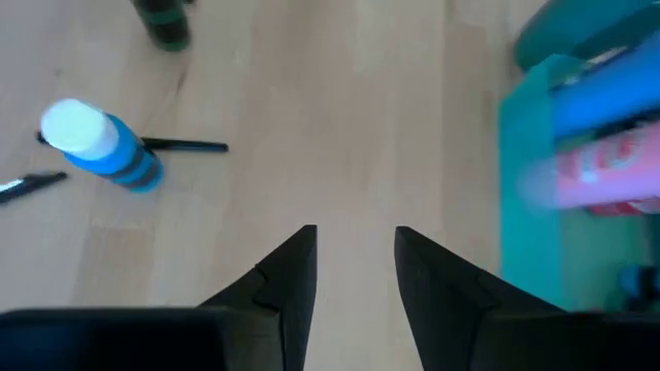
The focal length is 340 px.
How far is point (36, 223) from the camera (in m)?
0.234
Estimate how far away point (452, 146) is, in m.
0.319
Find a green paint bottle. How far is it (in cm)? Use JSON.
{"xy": [170, 29], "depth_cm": 25.3}
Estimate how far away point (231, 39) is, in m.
0.291
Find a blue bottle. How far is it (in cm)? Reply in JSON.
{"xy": [101, 147], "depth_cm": 16.9}
